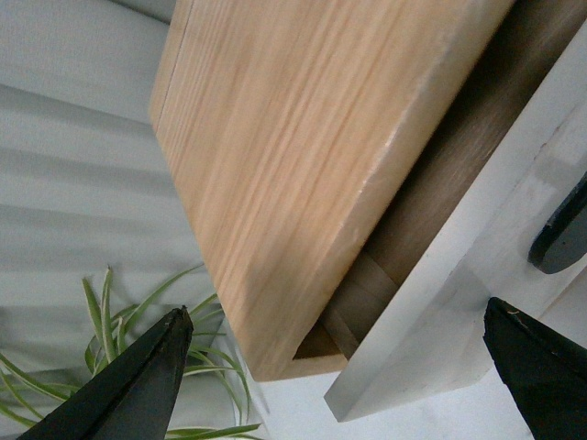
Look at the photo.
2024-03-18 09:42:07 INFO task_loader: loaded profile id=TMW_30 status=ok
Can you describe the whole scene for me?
A small wooden cabinet with a white-fronted drawer pulled partly open appears at a steep angle on a pale surface. Long, thin green leaves spread out beside it, with a ridged white or grey background behind. Two dark gripper fingers reach in from the bottom of the view.
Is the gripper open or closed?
The gripper is open, with its two dark fingers well apart.
Sideways, where's the drawer near (440,303) compared to the fingertips?
Close to 2.6 centimeters right.
I want to touch the spot near (120,321). How should I move, in my own frame?
About 22.7 centimeters left, 26.5 centimeters down and 26.0 centimeters forward.
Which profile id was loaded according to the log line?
TMW_30
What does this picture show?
It shows a gripper's view of a wooden cabinet with a partly open white drawer, next to some thin green leaves.
